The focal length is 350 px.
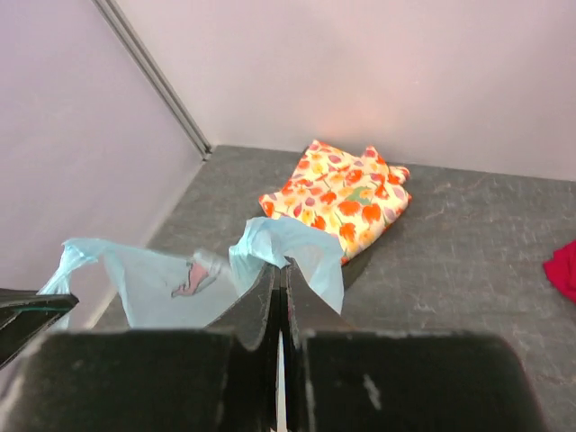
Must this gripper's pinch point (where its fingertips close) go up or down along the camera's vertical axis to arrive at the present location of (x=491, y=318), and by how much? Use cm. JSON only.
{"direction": "down", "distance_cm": 13.1}

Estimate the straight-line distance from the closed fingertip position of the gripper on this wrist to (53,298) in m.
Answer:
0.240

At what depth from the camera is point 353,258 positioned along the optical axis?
0.631 m

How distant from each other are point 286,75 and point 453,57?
0.306 meters

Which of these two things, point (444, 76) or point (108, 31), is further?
point (108, 31)

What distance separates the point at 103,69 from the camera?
29.70 inches

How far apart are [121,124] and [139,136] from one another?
5.5cm

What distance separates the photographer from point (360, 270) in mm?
629

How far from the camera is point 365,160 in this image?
69.7cm

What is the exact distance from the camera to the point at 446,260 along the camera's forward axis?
59.3 cm

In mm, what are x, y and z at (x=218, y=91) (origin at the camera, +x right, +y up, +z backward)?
(-160, 295, -825)

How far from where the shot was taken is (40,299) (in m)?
0.284

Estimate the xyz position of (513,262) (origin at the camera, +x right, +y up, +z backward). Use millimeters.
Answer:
(363, -73, -557)

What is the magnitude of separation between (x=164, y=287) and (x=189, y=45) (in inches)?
24.25

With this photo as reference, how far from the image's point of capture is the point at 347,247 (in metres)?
0.609

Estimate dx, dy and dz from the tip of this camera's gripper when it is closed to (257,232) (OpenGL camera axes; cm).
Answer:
(-1.0, 1.4, -0.3)

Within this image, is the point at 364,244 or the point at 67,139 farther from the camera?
the point at 67,139

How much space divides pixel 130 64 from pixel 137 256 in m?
0.663

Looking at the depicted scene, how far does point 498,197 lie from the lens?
62.9cm

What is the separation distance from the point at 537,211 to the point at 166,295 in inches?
23.92

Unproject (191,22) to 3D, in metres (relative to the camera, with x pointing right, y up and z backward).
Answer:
(-0.189, 0.384, -0.692)

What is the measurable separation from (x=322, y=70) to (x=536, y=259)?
481mm

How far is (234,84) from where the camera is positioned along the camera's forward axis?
78.1 cm

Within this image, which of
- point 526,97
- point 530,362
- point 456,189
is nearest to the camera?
point 530,362

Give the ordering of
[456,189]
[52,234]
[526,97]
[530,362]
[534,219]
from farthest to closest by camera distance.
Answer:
[52,234] > [456,189] > [534,219] > [526,97] > [530,362]

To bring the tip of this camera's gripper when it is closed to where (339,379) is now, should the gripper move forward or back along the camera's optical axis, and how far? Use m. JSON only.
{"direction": "back", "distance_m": 0.117}
